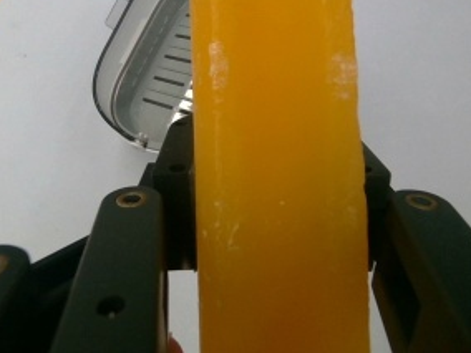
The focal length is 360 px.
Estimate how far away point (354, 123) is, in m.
0.074
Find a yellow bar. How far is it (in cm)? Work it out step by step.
Position in the image: (279, 161)
Edges: (197, 156), (361, 151)
Size in the image = √((361 - 197)² + (156 - 151)²) = 164 px
Real size ≈ 3.4 cm
Distance = focal length × real size / size in the image = 360 × 3.4 / 164 = 7.5 cm
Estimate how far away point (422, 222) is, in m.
0.070
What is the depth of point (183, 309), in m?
0.227
